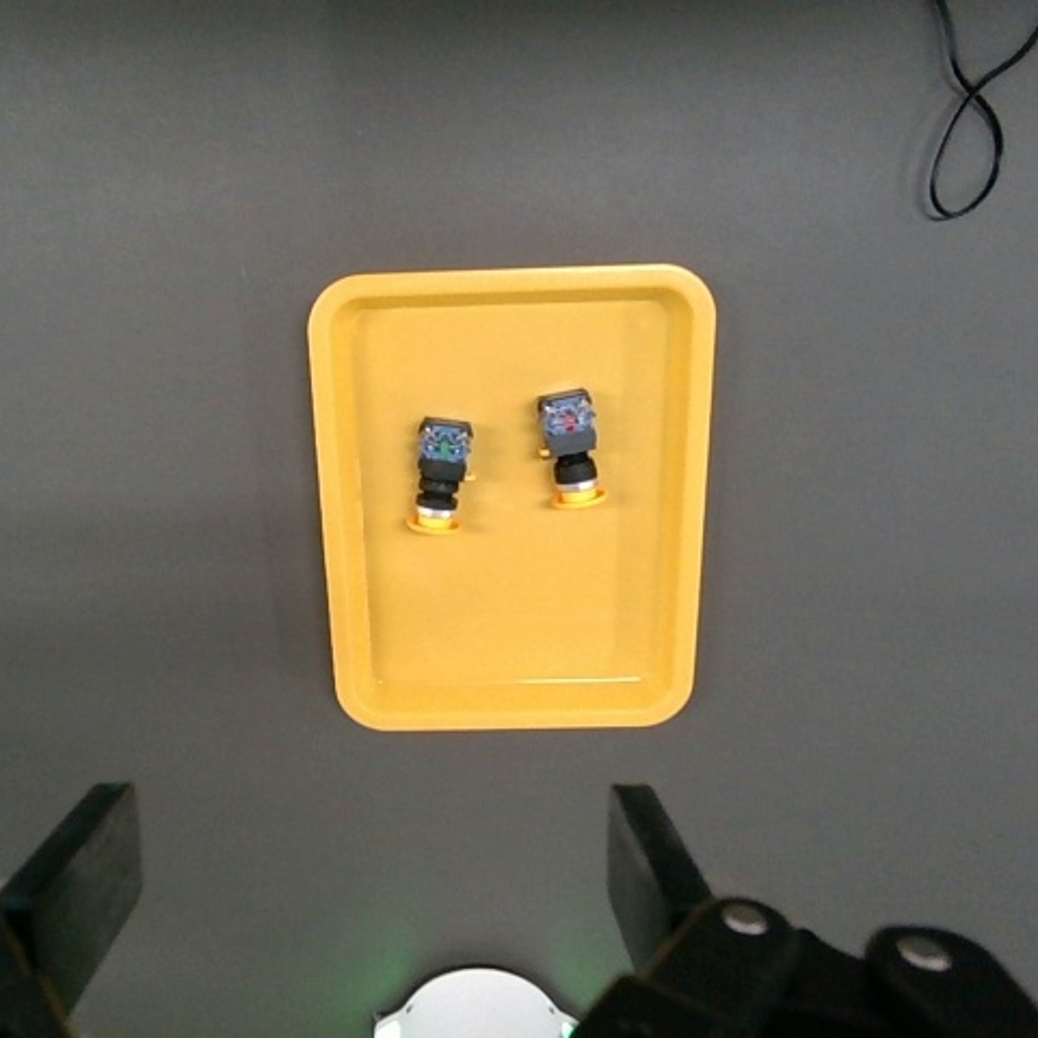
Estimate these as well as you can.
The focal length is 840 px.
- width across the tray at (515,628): 10 inches
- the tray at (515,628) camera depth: 25 inches
